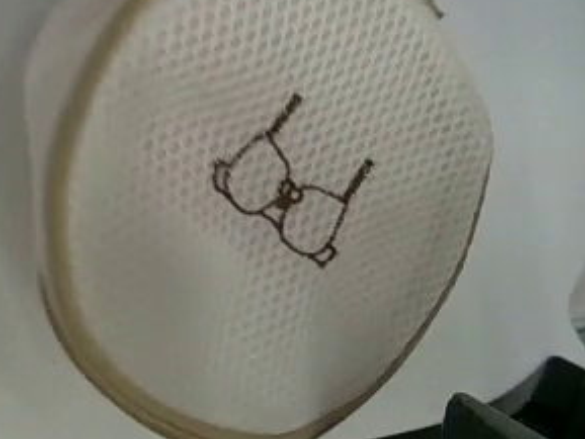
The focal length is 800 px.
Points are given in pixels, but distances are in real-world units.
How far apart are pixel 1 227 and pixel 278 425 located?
0.383 feet

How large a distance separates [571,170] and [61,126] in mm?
428

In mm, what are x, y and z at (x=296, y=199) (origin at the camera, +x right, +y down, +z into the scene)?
(1, -5, 232)

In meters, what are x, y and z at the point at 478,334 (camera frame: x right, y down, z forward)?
(0.108, 0.068, 0.472)

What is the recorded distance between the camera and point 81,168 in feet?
0.651

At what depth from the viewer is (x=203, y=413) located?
228 millimetres

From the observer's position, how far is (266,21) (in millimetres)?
218

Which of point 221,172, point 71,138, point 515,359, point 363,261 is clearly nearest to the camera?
point 71,138

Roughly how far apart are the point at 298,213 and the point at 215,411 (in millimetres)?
63

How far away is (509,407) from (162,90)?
137 millimetres

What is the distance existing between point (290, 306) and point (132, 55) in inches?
3.35

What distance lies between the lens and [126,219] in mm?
207

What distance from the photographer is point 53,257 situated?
199 mm

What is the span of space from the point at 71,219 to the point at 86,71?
0.121ft

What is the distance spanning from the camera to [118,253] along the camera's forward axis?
0.678 ft

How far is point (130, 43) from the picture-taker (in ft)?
0.659

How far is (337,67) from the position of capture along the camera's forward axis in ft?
0.755

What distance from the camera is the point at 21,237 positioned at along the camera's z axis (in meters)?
0.272

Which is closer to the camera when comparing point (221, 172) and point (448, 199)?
point (221, 172)

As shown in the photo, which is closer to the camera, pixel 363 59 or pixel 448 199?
pixel 363 59

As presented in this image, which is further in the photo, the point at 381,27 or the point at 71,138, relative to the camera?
the point at 381,27

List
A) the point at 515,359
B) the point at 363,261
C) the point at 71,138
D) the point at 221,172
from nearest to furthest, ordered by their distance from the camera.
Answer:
the point at 71,138 < the point at 221,172 < the point at 363,261 < the point at 515,359

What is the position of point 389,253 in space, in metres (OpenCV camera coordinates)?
(0.030, 0.011, 0.250)
